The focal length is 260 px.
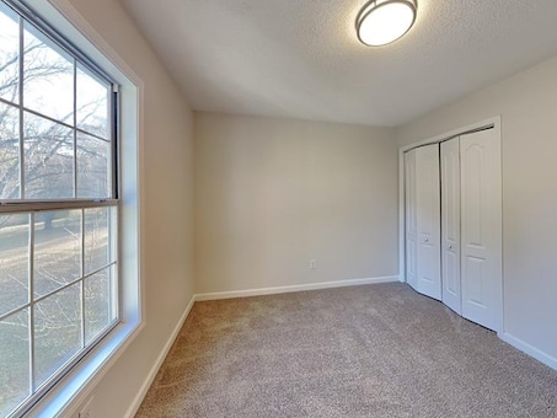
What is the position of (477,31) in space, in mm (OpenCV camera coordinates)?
(1267, -1121, 1528)

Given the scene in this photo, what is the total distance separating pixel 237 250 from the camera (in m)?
3.39

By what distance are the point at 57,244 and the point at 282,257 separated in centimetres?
259

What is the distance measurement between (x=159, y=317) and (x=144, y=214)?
0.84 meters

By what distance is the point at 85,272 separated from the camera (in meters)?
1.34

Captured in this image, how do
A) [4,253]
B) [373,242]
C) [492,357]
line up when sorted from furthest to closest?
1. [373,242]
2. [492,357]
3. [4,253]

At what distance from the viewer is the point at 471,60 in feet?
6.06

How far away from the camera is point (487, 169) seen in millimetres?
2314

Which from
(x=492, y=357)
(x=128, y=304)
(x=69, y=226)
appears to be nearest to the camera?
(x=69, y=226)

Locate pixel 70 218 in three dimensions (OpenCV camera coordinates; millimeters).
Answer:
(-924, 41, 1225)

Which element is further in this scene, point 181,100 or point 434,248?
point 434,248

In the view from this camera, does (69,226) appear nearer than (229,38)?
Yes

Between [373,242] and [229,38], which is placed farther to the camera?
[373,242]

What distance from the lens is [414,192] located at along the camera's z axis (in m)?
3.37

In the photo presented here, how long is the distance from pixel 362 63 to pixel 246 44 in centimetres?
88

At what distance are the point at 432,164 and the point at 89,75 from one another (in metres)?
3.33

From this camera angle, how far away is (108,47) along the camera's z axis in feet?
4.27

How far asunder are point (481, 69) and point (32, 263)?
303 cm

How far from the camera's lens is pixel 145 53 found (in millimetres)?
1743

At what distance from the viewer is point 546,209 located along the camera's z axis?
1837 mm

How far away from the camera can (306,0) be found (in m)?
1.36

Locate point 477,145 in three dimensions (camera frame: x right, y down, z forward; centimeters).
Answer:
(199, -63, 241)

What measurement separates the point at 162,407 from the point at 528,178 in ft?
10.2
